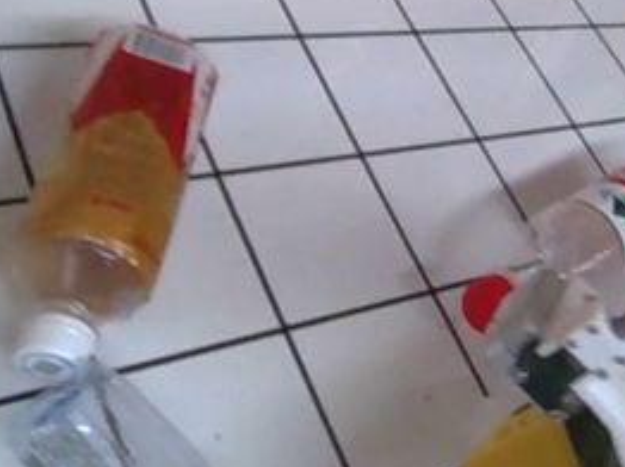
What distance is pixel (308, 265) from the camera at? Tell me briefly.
21.0 in, roughly.
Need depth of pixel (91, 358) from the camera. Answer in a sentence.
Pixel (91, 358) sits about 17.9 in away.
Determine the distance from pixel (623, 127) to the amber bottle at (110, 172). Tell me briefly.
Best guess: 17.5 in.
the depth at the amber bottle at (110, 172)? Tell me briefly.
Roughly 17.2 in from the viewpoint.
